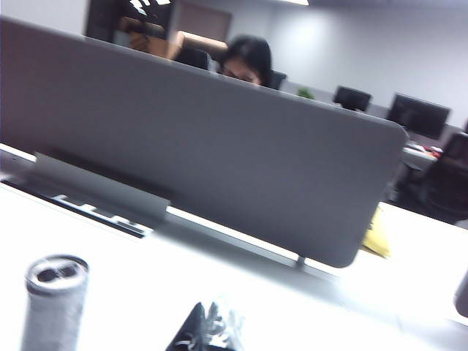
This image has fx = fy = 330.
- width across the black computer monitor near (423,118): 43.2 cm
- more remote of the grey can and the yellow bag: the yellow bag
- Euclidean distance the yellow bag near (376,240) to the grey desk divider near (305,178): 35.2 cm
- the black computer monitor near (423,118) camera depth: 456.0 cm
